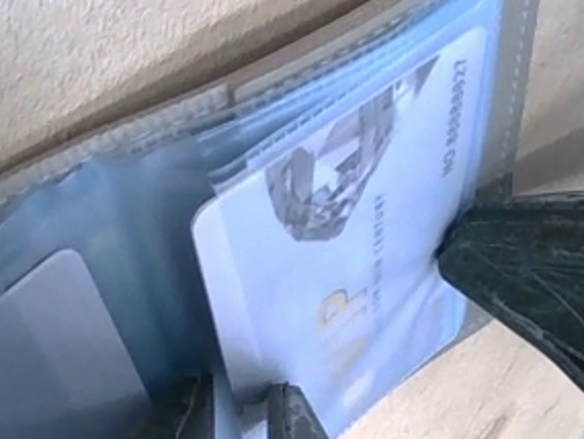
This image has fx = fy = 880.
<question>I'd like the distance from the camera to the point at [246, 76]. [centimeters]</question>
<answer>11.7 cm.</answer>
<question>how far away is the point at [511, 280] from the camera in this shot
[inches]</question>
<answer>6.3 in.</answer>
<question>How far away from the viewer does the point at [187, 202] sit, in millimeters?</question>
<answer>118 mm.</answer>
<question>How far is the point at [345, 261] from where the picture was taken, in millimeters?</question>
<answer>145 mm.</answer>
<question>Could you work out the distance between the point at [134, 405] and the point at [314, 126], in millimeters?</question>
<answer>50 mm.</answer>
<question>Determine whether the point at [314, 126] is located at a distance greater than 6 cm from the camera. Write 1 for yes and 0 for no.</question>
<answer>1</answer>
